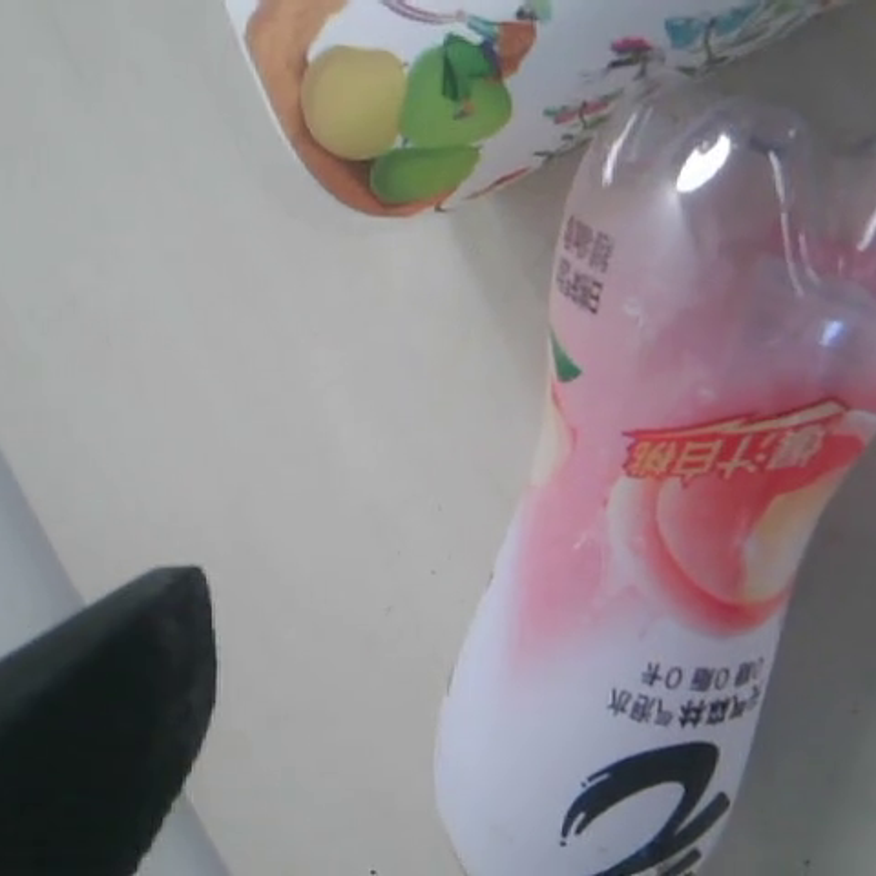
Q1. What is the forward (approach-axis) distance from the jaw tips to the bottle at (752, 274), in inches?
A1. Roughly 1.2 inches ahead of the tips.

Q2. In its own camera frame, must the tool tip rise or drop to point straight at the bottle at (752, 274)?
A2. Should be up.

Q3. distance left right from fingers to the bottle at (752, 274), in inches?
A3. 1.0 inches to the right or so.

